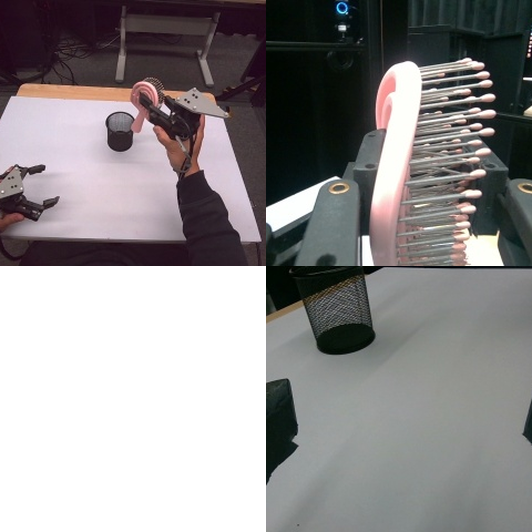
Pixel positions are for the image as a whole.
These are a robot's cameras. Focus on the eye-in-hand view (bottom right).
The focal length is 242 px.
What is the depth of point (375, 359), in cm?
29.5
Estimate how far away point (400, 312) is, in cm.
40.7
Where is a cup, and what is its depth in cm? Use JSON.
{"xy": [337, 313], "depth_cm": 28.8}
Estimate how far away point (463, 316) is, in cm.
36.7
